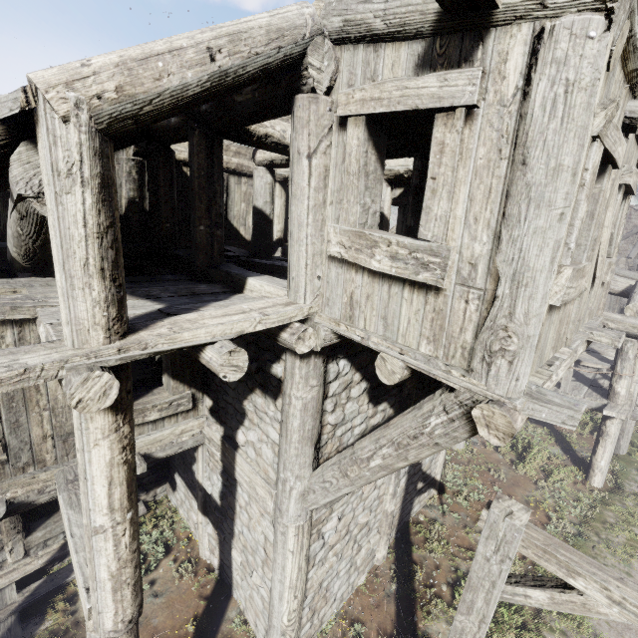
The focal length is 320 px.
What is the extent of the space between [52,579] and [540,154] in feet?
34.3

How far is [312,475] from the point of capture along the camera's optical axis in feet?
14.1

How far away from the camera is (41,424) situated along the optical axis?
14.4 feet

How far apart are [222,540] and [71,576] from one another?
3.49 m

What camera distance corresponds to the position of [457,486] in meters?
8.95

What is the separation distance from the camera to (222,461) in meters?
5.68

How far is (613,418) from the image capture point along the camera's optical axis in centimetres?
877

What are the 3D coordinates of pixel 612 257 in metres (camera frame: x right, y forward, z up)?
(4.38, 4.76, 0.92)

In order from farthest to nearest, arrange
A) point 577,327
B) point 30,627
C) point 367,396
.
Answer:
point 30,627, point 367,396, point 577,327

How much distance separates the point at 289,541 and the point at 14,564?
6323 mm

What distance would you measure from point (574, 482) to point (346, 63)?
1196cm

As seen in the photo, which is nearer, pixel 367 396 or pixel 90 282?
pixel 90 282

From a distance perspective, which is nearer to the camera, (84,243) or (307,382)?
(84,243)

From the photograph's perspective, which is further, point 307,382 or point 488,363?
point 307,382

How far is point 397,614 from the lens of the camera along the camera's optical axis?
20.0ft

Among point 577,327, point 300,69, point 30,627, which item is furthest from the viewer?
point 30,627

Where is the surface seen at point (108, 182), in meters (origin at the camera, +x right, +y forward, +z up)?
(-1.44, 2.18, 0.93)

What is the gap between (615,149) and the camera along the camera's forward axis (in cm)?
270

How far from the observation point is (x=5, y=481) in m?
4.25

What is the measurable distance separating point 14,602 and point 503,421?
944 cm

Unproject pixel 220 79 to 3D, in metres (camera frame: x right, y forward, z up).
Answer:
(-0.76, 2.48, 1.86)

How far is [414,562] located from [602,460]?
253 inches

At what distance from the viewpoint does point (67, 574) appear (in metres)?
6.68
